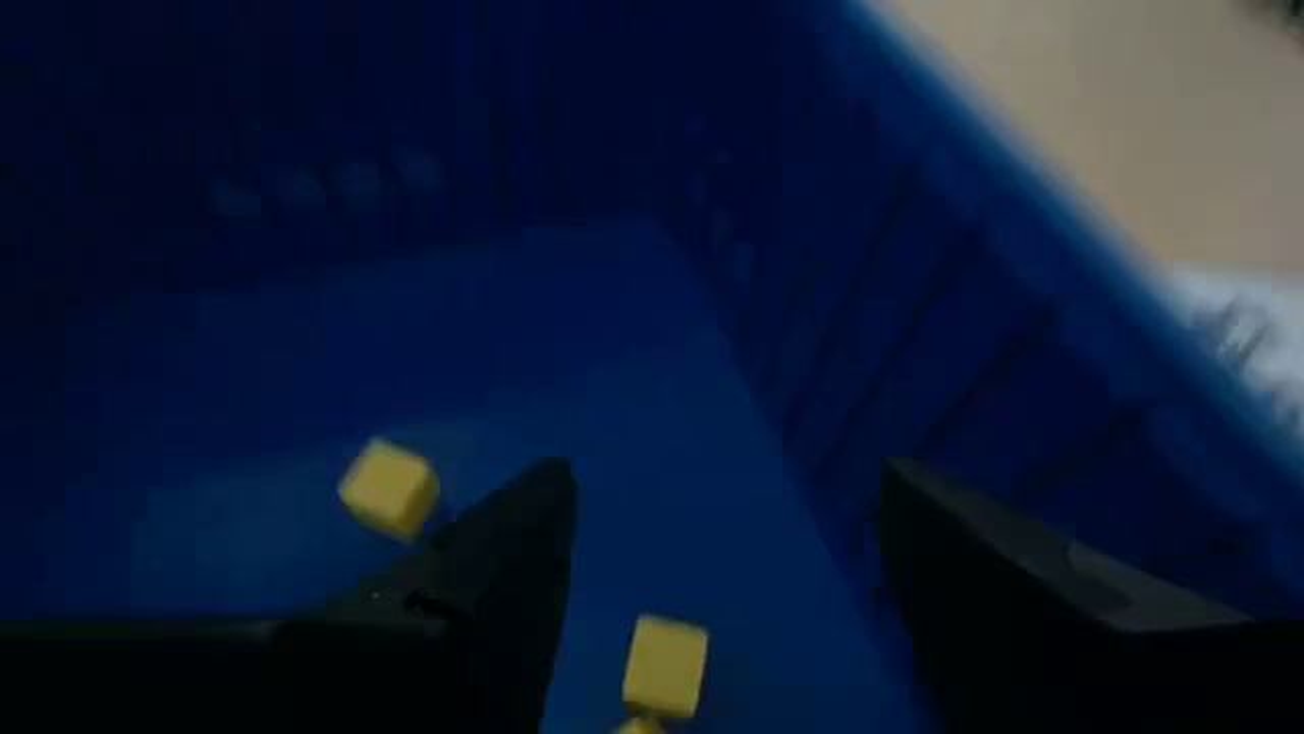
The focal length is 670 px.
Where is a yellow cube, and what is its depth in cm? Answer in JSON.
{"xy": [392, 482], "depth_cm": 30.5}
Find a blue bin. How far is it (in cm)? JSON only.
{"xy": [640, 237], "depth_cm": 44.4}
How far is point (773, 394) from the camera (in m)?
0.345
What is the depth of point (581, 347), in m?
0.389
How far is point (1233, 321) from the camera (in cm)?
42.6
